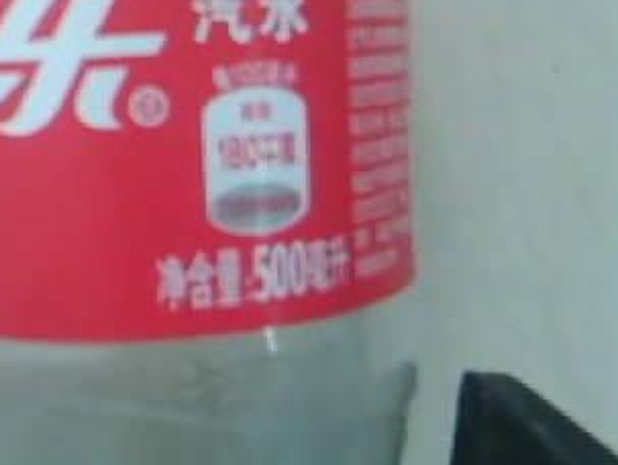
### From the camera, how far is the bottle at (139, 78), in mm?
The camera is 85 millimetres from the bottle at (139, 78).

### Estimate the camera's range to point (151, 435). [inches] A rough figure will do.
4 inches.

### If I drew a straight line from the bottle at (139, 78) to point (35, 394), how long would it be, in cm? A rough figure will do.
roughly 3 centimetres

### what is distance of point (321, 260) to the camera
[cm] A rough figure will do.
Around 9 centimetres.

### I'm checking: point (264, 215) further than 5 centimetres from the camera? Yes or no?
Yes.

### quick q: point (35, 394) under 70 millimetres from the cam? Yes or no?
No.

